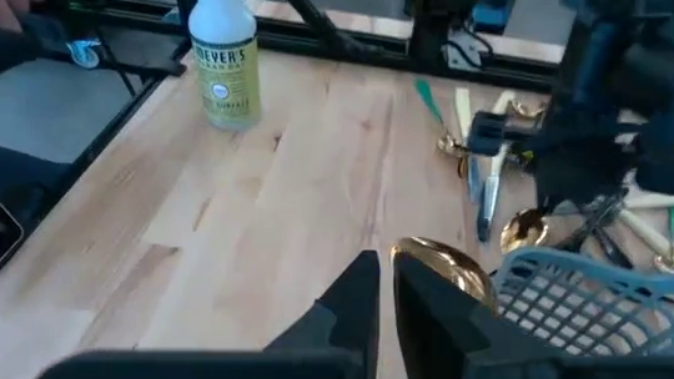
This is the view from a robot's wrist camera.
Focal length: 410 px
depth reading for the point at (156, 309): 33 cm.
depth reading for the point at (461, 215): 43 cm.
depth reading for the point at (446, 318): 7 cm.
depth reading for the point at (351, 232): 40 cm.
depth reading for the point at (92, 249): 37 cm.
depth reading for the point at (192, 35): 42 cm.
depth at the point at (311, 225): 40 cm.
